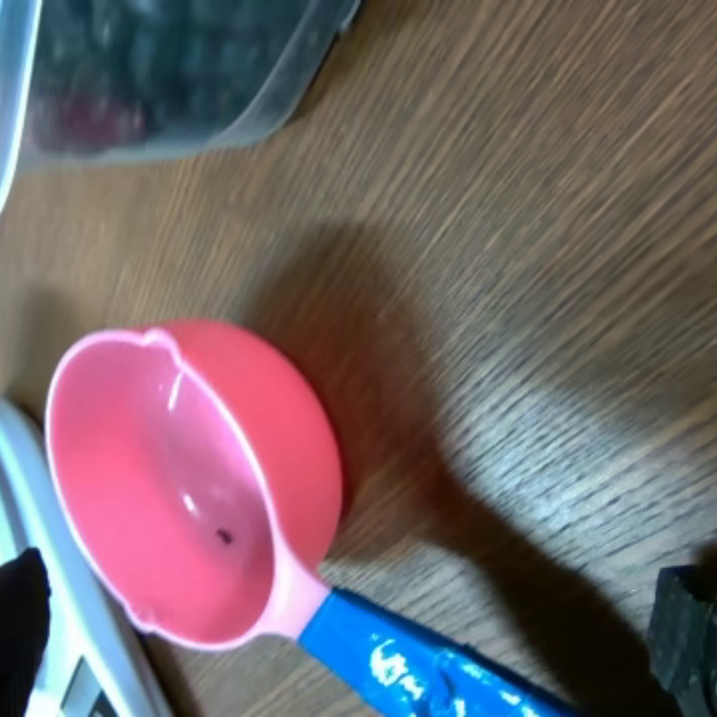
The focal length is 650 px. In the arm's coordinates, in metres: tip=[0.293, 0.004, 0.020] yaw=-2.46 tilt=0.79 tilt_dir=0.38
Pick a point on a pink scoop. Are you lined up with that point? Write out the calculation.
Pink scoop: at (190, 435)
Where the gripper would land if it went straight down: (496, 515)
Gap right in the image ≈ -0.088 m
Gap up in the image ≈ -0.003 m
Image right, in the arm's axes = (cos(yaw), sin(yaw)) = (cos(-2.46), sin(-2.46)) = (-0.777, -0.630)
Image up, in the arm's axes = (-sin(yaw), cos(yaw)) = (0.630, -0.777)
Move = gap right × image right + gap up × image up = -0.088 × (-0.777, -0.630) + (-0.003) × (0.630, -0.777) = (0.066, 0.058) m
New position = tip + move = (0.293, 0.004) + (0.066, 0.058) = (0.359, 0.062) m
Distance to move = √(0.066² + 0.058²) = 0.088 m
Lined up (within 0.02 m)? 0.088 ≥ 0.02, so no
